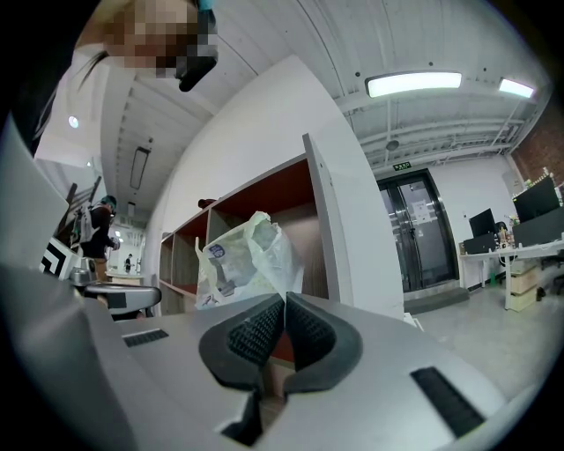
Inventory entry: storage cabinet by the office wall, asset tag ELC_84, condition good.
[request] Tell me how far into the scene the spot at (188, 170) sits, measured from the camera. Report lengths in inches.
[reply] 39.4 inches.
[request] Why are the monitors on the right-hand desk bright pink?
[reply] They aren't pink; they're black.
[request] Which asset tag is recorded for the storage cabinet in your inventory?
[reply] The storage cabinet's asset tag is ELC_84.
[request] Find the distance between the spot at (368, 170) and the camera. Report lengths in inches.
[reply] 9.7 inches.
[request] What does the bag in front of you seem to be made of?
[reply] It seems to be made of thin plastic.
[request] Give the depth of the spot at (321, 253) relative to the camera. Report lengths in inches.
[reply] 10.3 inches.
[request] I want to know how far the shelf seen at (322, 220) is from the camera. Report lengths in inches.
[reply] 5.7 inches.
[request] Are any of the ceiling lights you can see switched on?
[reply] Yes, they're lit.
